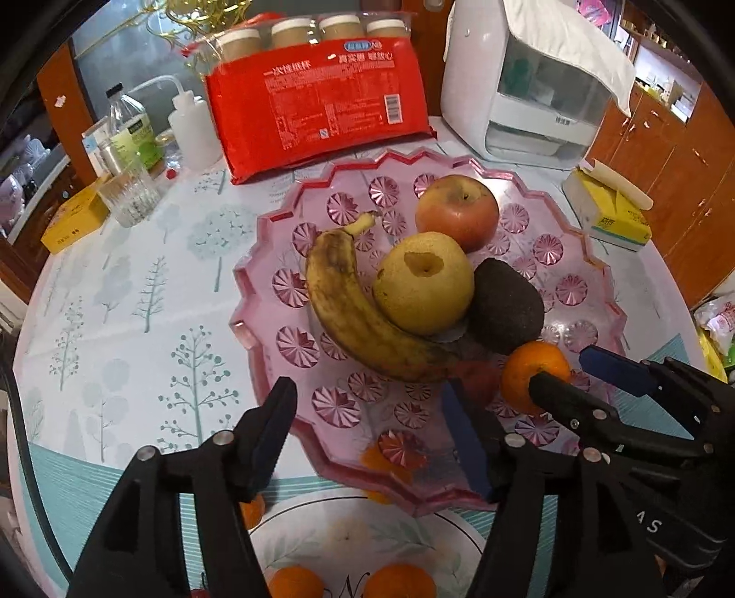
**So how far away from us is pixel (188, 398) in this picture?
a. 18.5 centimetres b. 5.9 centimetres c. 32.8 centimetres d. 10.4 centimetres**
a. 18.5 centimetres

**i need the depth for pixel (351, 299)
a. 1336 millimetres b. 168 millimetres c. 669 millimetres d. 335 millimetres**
b. 168 millimetres

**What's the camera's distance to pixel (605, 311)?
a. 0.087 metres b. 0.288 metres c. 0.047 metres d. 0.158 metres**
d. 0.158 metres

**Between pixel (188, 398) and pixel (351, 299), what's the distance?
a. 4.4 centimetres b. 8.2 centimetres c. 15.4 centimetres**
c. 15.4 centimetres

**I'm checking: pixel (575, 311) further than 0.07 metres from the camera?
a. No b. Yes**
b. Yes

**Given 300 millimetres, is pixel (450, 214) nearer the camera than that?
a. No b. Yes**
b. Yes

